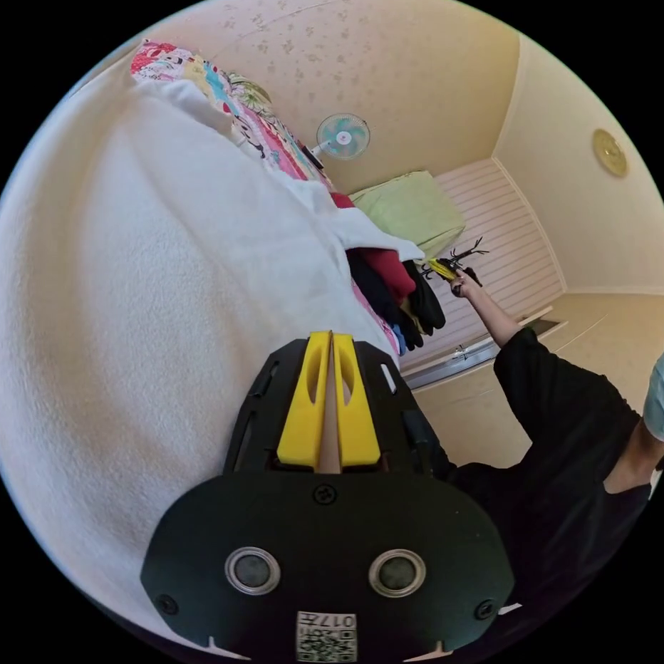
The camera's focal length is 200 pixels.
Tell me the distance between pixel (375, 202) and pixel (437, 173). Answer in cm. 137
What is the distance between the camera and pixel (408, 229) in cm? 260
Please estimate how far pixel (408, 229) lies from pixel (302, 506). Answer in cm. 320
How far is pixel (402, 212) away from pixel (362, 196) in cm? 68
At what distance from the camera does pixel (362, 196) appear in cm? 270
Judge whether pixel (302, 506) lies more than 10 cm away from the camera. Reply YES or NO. NO
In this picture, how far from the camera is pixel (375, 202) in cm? 266
